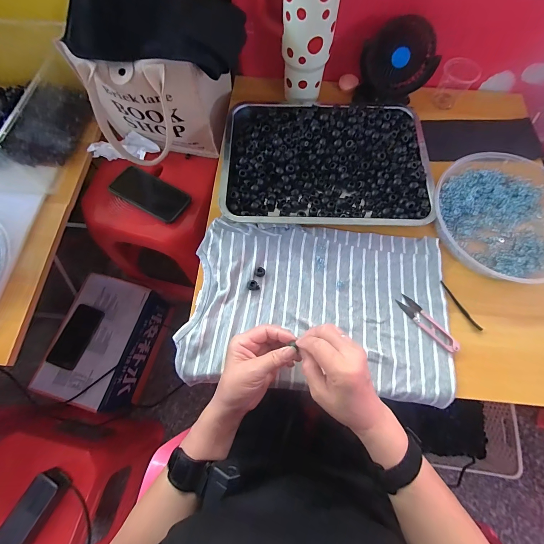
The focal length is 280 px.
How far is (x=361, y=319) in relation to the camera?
1.392 feet

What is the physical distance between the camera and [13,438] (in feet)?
2.121

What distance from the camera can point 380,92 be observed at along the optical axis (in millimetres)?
538

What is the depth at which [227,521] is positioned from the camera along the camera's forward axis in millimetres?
264

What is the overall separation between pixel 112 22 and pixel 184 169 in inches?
10.02

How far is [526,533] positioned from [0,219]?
4.815ft

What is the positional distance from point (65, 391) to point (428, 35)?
1055 millimetres

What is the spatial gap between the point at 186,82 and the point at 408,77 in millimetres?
389

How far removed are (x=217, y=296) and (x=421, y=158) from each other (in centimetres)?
40.8

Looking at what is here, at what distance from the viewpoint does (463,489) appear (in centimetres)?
80.1

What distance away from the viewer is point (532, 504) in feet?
2.591

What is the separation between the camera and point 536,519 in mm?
778

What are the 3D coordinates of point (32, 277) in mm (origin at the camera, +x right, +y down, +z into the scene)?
(-427, 9, 507)

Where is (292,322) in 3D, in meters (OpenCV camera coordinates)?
(0.031, 0.076, 0.424)

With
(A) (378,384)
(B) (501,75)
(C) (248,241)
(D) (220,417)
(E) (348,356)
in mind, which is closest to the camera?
(E) (348,356)

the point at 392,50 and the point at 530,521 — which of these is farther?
the point at 530,521

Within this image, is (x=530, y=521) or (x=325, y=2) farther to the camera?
(x=530, y=521)

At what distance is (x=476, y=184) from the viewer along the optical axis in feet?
1.584

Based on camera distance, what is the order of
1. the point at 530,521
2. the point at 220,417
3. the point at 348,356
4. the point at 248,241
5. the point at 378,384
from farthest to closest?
the point at 530,521 → the point at 248,241 → the point at 378,384 → the point at 220,417 → the point at 348,356

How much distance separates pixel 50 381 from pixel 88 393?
11.4cm

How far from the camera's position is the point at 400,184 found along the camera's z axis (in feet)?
1.541

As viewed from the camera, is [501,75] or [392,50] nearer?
[392,50]

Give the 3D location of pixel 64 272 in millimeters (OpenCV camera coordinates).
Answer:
(-583, 1, 799)
